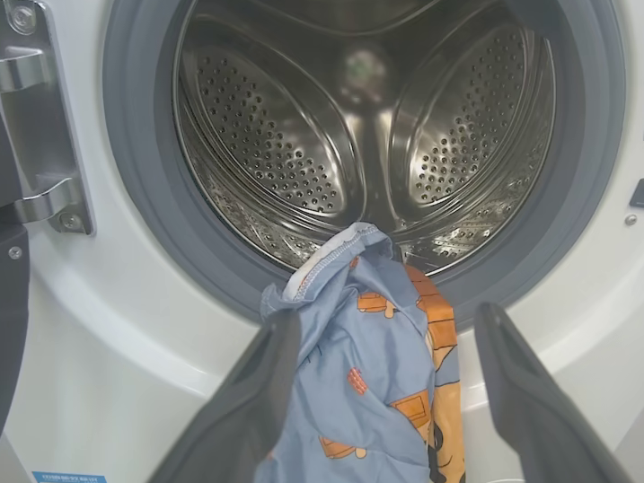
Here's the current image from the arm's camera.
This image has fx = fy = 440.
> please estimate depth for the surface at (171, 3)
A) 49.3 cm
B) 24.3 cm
B
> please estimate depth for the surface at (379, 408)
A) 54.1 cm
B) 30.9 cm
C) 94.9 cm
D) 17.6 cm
B
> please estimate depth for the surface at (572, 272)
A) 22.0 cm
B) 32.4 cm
B
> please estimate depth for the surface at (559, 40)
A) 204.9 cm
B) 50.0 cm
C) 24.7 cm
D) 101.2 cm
C
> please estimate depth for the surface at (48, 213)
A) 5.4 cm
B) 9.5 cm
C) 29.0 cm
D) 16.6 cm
C
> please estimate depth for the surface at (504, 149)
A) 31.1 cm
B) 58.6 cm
B
